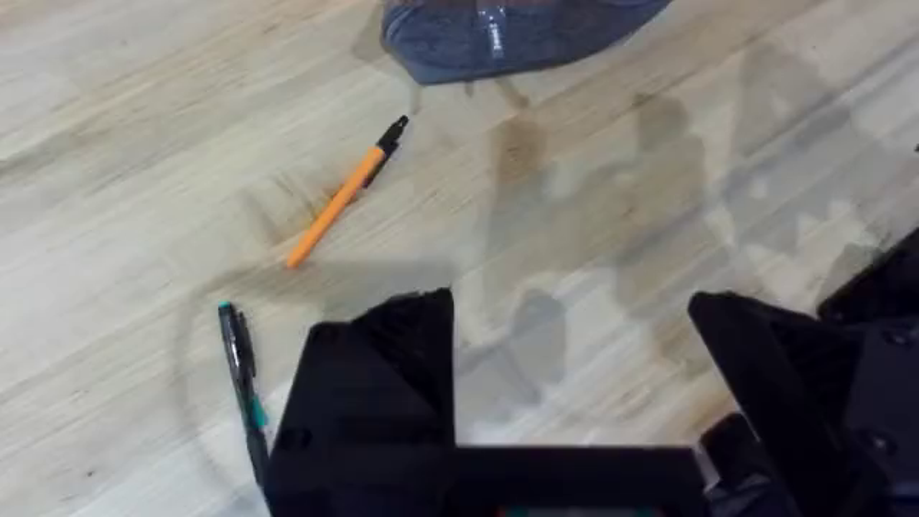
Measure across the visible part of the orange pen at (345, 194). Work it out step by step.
True span ~ 14.4 cm
Edges: (287, 264), (408, 121)
Span in pixels = sqrt((408 - 287)**2 + (264 - 121)**2) = 187 px
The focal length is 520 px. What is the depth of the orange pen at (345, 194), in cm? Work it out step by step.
Depth = focal length * true span / span in pixels = 520 * 14.4 / 187 = 40.0 cm
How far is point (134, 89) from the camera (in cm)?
37.5
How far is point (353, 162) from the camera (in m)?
0.405
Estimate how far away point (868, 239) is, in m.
0.509
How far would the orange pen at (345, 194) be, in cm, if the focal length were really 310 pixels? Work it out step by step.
Depth = focal length * true span / span in pixels = 310 * 14.4 / 187 = 23.9 cm
